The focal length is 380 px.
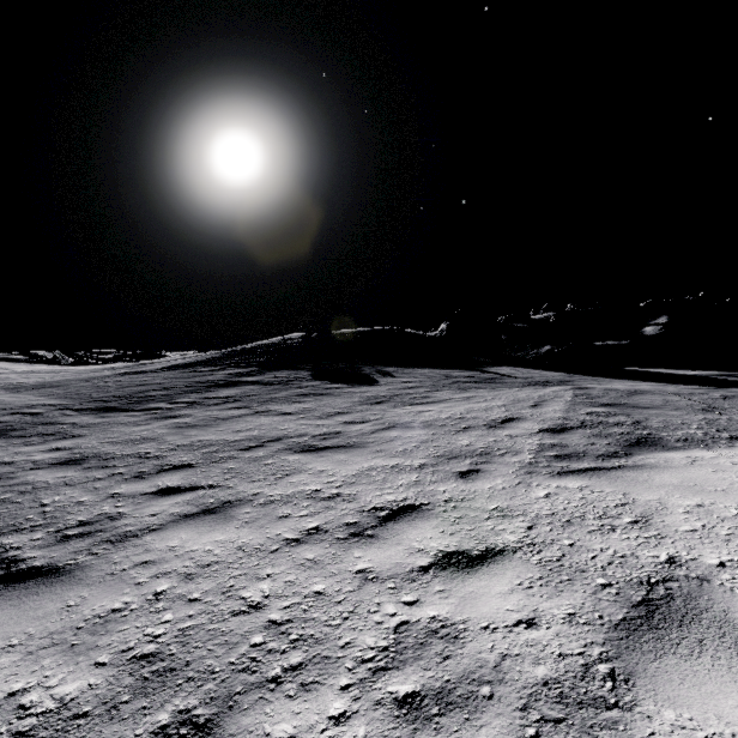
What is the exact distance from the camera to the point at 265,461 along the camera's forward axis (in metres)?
6.23

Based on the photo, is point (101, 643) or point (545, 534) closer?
point (101, 643)

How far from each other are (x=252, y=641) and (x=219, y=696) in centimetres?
36

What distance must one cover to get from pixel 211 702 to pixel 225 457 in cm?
502

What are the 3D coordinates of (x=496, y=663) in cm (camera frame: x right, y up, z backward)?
(63, -145, -186)

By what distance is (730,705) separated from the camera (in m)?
1.48

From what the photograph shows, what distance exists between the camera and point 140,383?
15.9m

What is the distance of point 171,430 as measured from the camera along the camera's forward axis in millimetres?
8671

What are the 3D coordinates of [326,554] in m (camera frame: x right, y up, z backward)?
(-0.35, -1.54, -3.15)

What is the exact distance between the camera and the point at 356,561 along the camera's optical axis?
299 cm

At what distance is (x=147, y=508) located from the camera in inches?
184

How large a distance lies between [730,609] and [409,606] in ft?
5.60

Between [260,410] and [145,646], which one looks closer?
[145,646]

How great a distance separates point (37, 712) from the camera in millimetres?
1912

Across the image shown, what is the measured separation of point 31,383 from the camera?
17856 millimetres

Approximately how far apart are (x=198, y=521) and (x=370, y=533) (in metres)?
1.99

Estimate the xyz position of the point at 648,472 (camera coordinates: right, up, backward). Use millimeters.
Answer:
(2948, -1107, -4003)

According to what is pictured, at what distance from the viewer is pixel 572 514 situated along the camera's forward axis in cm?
330

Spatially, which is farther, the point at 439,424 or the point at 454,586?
the point at 439,424

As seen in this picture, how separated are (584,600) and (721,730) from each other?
827 millimetres

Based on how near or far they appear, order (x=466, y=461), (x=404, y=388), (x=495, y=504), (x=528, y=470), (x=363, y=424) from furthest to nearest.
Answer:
(x=404, y=388)
(x=363, y=424)
(x=466, y=461)
(x=528, y=470)
(x=495, y=504)

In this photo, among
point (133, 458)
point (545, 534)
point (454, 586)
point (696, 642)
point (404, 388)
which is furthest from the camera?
point (404, 388)

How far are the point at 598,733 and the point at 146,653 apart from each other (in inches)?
92.0
